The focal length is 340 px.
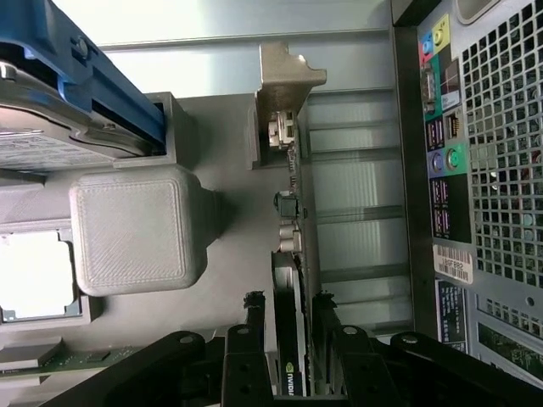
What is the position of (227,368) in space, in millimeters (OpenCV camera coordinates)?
(-11, 40, 83)

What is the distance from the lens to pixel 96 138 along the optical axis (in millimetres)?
128

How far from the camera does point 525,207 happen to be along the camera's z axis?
13.7cm

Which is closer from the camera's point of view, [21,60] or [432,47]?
[21,60]

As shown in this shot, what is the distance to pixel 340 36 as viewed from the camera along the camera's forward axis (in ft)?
0.723

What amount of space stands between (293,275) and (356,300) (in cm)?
10.2

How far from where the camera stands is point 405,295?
22.5 centimetres

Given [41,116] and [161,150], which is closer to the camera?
[41,116]

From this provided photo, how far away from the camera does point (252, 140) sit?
181mm

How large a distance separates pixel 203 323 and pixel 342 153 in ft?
0.472

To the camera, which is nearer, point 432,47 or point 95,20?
point 432,47

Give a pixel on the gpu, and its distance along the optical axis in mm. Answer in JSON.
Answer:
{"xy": [290, 357], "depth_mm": 143}

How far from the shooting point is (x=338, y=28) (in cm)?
22.0

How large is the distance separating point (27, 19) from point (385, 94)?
204 millimetres

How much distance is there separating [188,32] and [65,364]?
21.8cm

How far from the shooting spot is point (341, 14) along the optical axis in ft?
0.721

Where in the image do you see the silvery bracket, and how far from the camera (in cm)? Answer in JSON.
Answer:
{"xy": [284, 80], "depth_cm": 9.6}

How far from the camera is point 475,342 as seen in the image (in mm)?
205

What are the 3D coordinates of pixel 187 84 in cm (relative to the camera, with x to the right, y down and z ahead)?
(-5.4, -8.1, 21.9)
